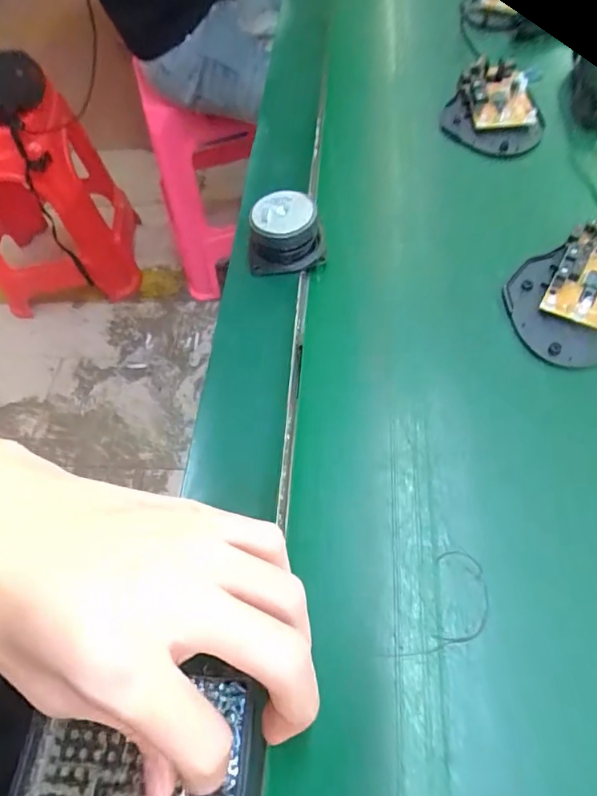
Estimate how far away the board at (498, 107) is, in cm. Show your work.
Endpoints: (439, 121), (544, 121)
Real span ≈ 8.2 cm
Apparent span = 544 - 439 = 105 px
Focal length ≈ 500 px
Depth = focal length × real span / apparent span = 500 × 8.2 / 105 = 39.0 cm
